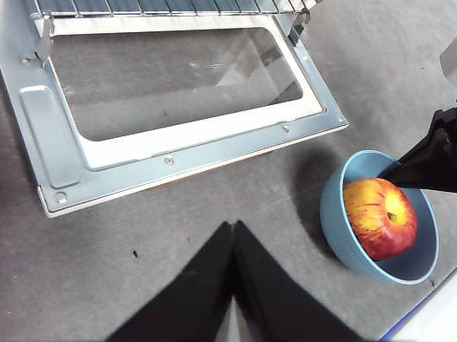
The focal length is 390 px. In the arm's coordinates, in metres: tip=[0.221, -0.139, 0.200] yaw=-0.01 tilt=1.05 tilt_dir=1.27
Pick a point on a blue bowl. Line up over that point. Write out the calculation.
Blue bowl: pixel (344, 227)
Where the gripper would land: (109, 331)
Gap right in the picture: about 0.168 m
Gap up in the picture: about 0.082 m
Picture right, in the arm's axes = (cos(yaw), sin(yaw)) = (cos(-0.01), sin(-0.01)) = (1.000, -0.010)
Picture up, in the arm's axes = (-sin(yaw), cos(yaw)) = (0.010, 1.000)
Move = gap right * picture right + gap up * picture up = 0.168 * (1.000, -0.010) + 0.082 * (0.010, 1.000) = (0.169, 0.080) m
New position = tip + move = (0.221, -0.139) + (0.169, 0.080) = (0.390, -0.059) m
Distance to move = sqrt(0.169^2 + 0.080^2) = 0.187 m
Already lined up (within 0.02 m)? 0.187 >= 0.02, so no
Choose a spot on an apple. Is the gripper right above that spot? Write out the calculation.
Apple: pixel (380, 217)
Where the gripper would land: (109, 331)
Gap right in the picture: about 0.207 m
Gap up in the picture: about 0.096 m
Picture right, in the arm's axes = (cos(yaw), sin(yaw)) = (cos(-0.01), sin(-0.01)) = (1.000, -0.010)
Picture up, in the arm's axes = (-sin(yaw), cos(yaw)) = (0.010, 1.000)
Move = gap right * picture right + gap up * picture up = 0.207 * (1.000, -0.010) + 0.096 * (0.010, 1.000) = (0.208, 0.094) m
New position = tip + move = (0.221, -0.139) + (0.208, 0.094) = (0.429, -0.045) m
Distance to move = sqrt(0.208^2 + 0.094^2) = 0.228 m
Lined up (within 0.02 m)? 0.228 >= 0.02, so no
